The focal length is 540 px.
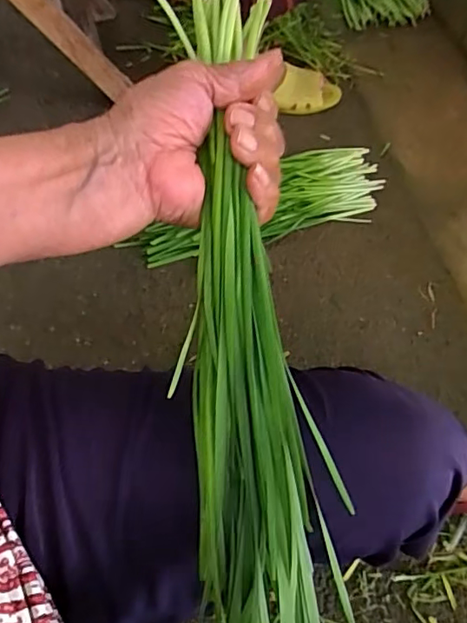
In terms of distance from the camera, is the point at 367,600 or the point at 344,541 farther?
the point at 367,600

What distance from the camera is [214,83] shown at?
1.012 feet

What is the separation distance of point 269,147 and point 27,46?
1.042 meters

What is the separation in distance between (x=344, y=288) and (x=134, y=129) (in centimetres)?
63.0

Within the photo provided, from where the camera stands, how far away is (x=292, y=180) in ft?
3.128

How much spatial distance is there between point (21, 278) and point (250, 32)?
62.9 centimetres

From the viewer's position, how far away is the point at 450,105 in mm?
1105

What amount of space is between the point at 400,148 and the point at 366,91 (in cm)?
20.0

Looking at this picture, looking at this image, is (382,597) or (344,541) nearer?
(344,541)

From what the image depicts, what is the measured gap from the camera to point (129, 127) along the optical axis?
28.8 centimetres

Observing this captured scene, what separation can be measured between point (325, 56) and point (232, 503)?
1.174 m

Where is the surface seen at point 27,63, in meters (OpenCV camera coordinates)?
(-0.435, -0.520, 1.181)

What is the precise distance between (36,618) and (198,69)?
0.955ft

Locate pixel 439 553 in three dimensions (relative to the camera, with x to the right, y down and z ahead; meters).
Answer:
(0.257, 0.303, 0.650)

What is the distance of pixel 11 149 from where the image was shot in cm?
28.7

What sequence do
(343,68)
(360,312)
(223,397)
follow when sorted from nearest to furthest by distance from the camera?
1. (223,397)
2. (360,312)
3. (343,68)

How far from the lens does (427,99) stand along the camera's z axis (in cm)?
113.2

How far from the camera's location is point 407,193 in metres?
0.970

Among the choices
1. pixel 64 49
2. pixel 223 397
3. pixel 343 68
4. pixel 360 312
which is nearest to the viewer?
pixel 223 397

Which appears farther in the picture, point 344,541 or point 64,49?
point 64,49

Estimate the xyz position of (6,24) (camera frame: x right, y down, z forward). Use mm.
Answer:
(-452, -569, 1121)

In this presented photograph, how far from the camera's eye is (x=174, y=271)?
2.928 ft

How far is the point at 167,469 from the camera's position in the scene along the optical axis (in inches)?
11.87
